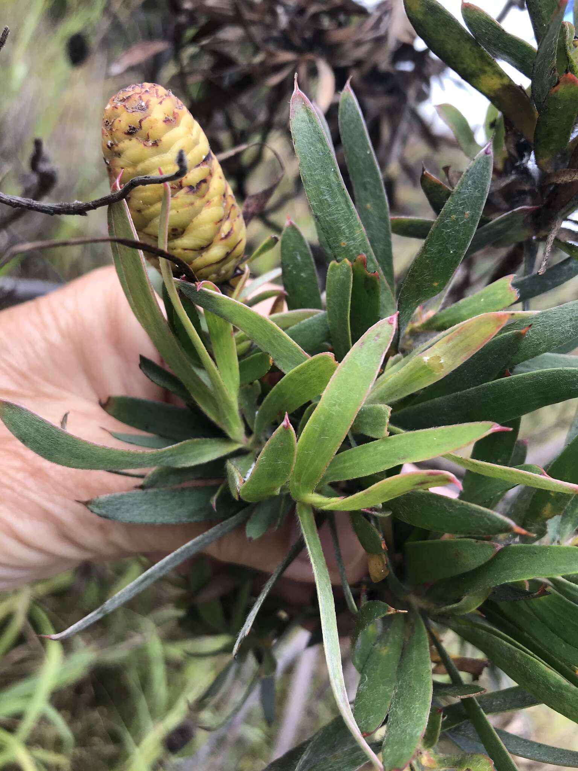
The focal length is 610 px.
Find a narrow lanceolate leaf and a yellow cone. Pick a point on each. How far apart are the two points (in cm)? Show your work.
Narrow lanceolate leaf: pixel (330, 193), depth ≈ 13.2 cm
Yellow cone: pixel (193, 194), depth ≈ 13.0 cm
Difference in the image plane ≈ 2.9 cm
Depth difference = 13.2 - 13.0 = 0.2 cm
Straight-line distance = sqrt(difference in the image plane^2 + depth difference^2) = sqrt(2.9^2 + 0.2^2) = 2.9 cm
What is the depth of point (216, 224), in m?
0.136
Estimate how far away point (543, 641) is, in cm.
14.2
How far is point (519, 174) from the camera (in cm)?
14.8
